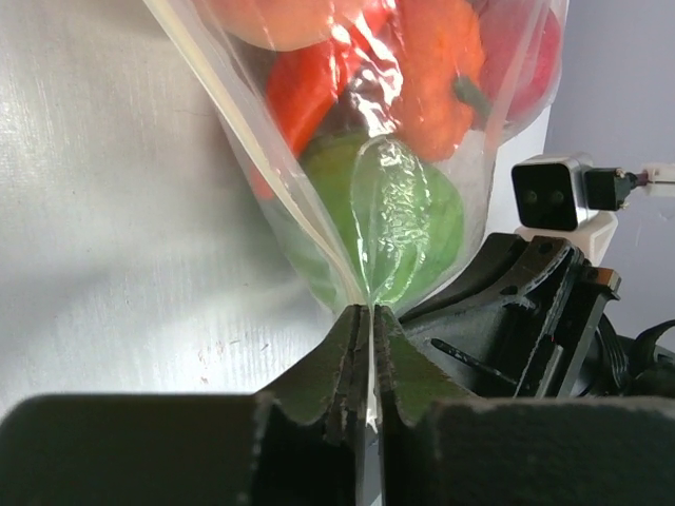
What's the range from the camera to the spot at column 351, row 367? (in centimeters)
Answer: That's 9.1 centimeters.
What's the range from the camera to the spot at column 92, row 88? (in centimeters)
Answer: That's 14.1 centimeters.
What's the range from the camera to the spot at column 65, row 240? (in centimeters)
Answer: That's 14.4 centimeters.
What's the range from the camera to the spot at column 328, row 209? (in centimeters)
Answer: That's 14.6 centimeters.
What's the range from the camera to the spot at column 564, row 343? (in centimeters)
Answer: That's 21.3 centimeters.
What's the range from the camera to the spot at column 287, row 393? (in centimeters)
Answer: That's 7.7 centimeters.
